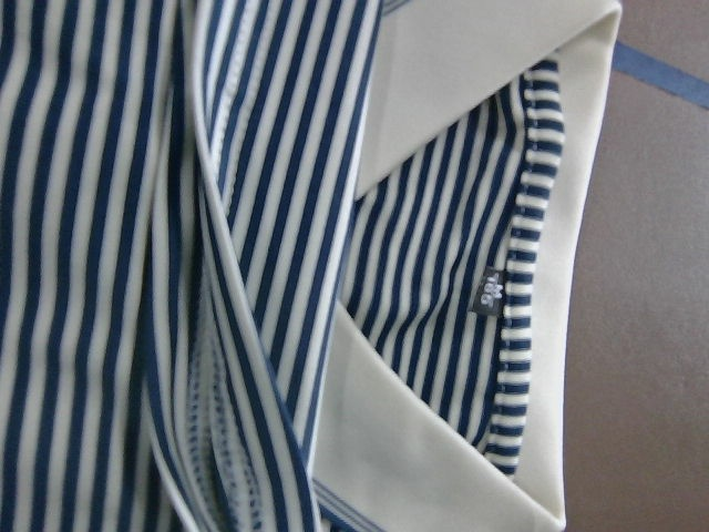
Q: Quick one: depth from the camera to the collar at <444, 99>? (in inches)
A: Approximately 5.7 in.
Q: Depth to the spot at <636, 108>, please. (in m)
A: 0.185 m.
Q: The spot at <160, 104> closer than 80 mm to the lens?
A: No
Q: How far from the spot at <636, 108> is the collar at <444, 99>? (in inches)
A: Straight line: 3.4 in.
